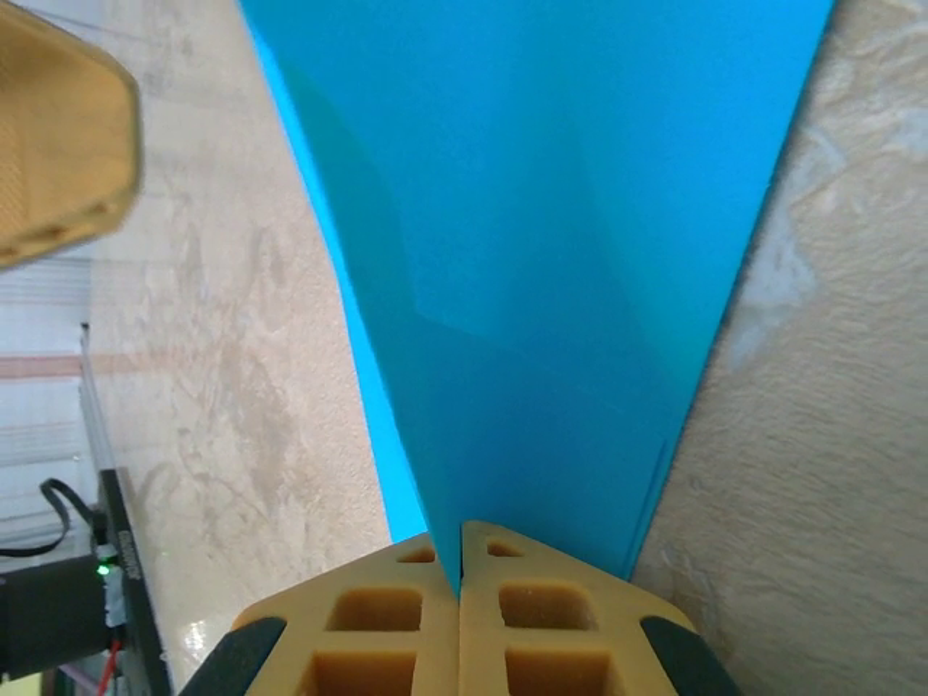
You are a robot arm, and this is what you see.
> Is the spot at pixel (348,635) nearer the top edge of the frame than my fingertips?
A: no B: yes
A
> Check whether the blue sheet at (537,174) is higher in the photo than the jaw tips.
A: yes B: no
A
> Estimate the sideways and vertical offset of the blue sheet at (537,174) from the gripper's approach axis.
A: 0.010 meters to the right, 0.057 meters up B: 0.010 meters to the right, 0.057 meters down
A
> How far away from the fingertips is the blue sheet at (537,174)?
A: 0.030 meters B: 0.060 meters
B
